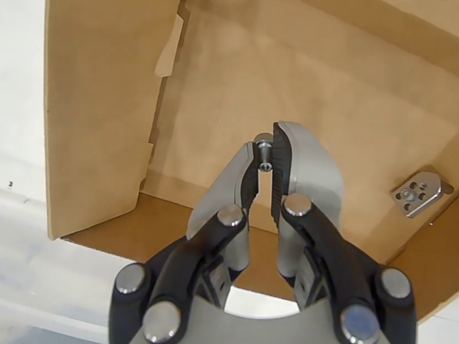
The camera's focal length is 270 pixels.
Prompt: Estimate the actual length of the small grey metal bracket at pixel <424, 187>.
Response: I make the small grey metal bracket at pixel <424, 187> about 4.1 cm.

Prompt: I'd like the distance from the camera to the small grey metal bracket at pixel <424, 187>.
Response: Maybe 22.5 cm.

